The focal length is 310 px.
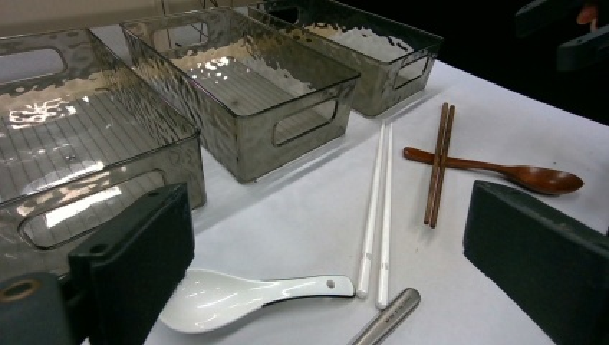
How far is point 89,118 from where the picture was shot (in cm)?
34.8

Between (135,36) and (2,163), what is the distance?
182mm

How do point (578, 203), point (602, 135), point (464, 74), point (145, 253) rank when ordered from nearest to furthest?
point (145, 253) → point (578, 203) → point (602, 135) → point (464, 74)

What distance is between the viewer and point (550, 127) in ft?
1.433

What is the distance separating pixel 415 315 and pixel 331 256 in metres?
0.074

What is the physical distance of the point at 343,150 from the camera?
35.3cm

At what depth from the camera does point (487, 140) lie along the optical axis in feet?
1.308

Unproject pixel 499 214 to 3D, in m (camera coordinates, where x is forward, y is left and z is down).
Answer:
(0.075, -0.047, 0.010)

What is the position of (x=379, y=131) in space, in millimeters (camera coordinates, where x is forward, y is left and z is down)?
(388, -94, -52)

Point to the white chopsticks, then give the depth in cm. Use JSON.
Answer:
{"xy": [384, 217], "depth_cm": 28.5}

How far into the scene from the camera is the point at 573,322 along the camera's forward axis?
0.060 meters

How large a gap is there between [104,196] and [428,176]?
31.5 cm

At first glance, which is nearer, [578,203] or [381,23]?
[578,203]

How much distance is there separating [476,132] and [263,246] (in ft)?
1.058

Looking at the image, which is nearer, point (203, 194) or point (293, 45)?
point (203, 194)

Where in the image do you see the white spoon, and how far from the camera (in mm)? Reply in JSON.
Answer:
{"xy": [237, 298], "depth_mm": 208}

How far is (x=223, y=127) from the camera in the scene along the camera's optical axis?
0.274 metres

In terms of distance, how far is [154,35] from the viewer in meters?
0.410

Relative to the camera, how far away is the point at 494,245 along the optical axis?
7.8 centimetres
